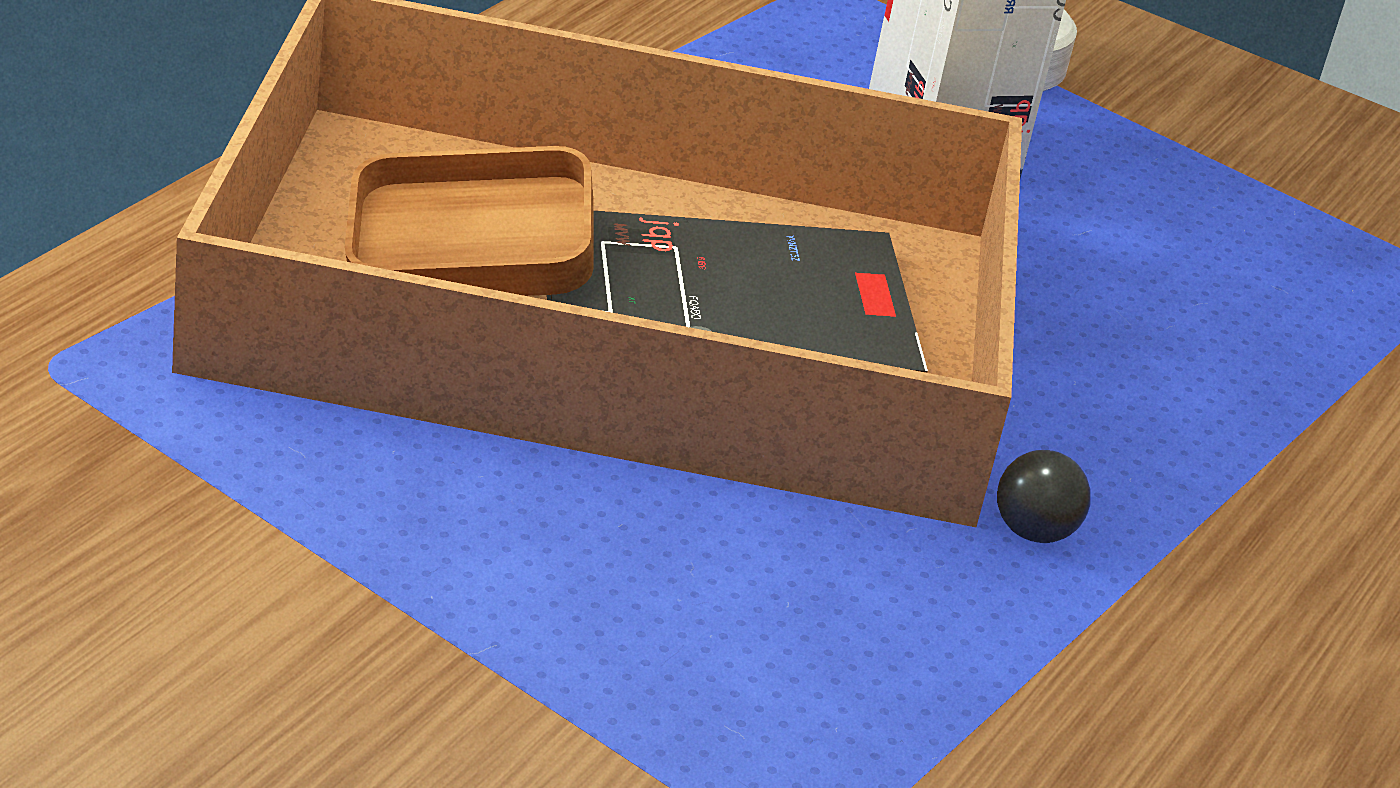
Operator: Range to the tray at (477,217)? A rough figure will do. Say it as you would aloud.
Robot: One hundred thirty-one centimetres
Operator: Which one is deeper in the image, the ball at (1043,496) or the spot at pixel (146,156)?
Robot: The spot at pixel (146,156)
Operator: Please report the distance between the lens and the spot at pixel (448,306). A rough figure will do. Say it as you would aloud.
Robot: One hundred seventeen centimetres
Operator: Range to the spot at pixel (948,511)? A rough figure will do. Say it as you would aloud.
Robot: One hundred twenty centimetres
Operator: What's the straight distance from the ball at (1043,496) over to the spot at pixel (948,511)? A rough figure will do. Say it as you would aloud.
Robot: Five centimetres
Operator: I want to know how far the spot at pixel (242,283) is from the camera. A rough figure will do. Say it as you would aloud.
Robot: One hundred seventeen centimetres
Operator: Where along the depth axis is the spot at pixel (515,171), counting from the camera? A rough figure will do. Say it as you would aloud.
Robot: One hundred thirty-three centimetres
